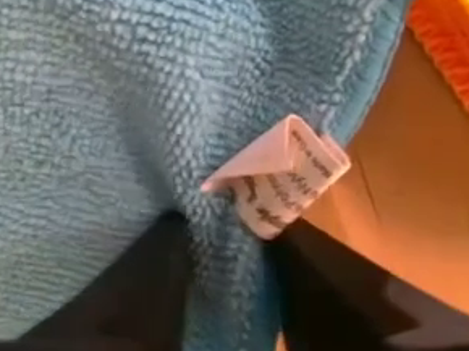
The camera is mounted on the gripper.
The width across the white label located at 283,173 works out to 0.020 m.
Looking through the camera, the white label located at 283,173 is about 0.091 m away.
